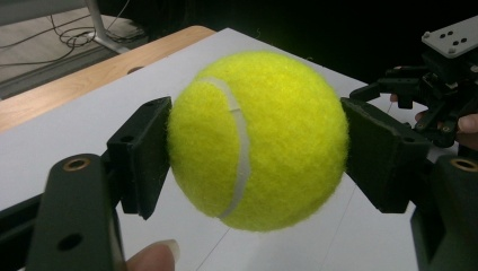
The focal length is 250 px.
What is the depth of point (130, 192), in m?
0.080
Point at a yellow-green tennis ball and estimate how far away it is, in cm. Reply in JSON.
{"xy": [257, 132], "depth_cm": 8.1}
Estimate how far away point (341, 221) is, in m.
0.269
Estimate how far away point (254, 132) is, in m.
0.081
